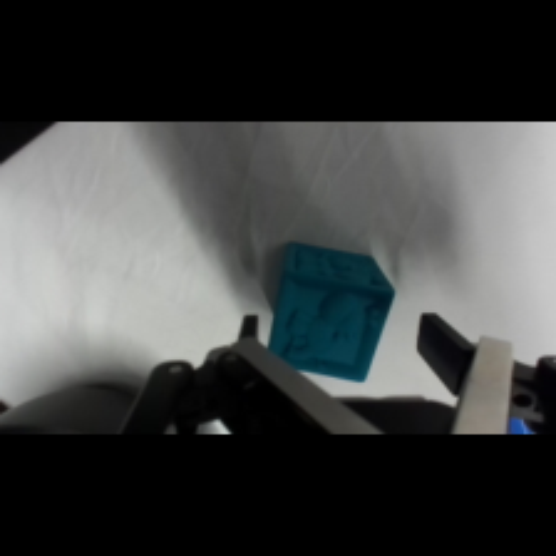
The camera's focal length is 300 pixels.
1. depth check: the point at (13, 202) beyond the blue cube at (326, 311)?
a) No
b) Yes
b) Yes
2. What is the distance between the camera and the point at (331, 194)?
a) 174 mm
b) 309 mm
a) 174 mm
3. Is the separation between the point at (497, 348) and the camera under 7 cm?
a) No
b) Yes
a) No
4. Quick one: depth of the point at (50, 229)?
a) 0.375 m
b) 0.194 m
b) 0.194 m
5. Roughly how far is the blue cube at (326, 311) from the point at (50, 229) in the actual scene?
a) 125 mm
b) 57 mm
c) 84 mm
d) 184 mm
d) 184 mm
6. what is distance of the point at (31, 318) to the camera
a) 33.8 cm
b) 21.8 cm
b) 21.8 cm
